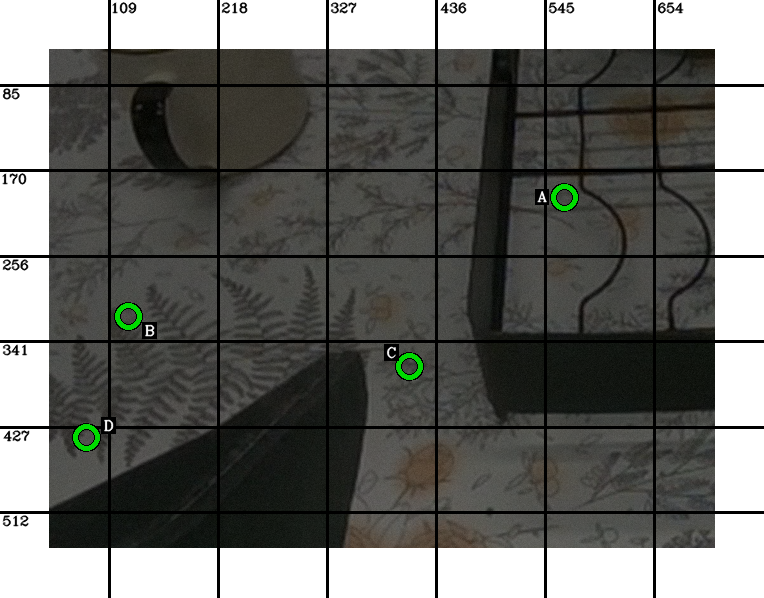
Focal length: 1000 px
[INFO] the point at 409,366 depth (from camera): 0.423 m
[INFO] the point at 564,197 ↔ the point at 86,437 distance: 0.229 m
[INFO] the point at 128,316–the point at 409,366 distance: 0.135 m
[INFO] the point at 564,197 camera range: 0.454 m
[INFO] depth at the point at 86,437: 0.437 m
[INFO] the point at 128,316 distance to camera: 0.472 m
